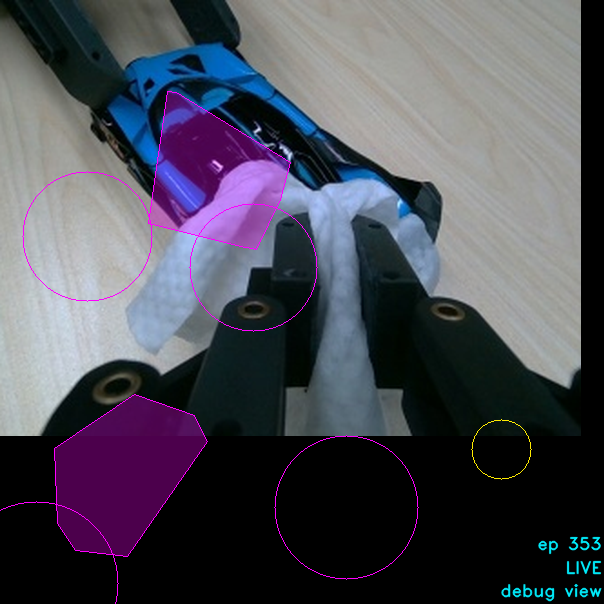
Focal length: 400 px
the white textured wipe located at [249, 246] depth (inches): 4
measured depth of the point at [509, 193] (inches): 7
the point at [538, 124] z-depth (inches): 8
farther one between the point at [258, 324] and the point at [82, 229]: point at [82, 229]
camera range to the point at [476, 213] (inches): 7
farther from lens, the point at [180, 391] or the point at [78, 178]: point at [78, 178]
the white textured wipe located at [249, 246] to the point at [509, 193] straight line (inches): 5
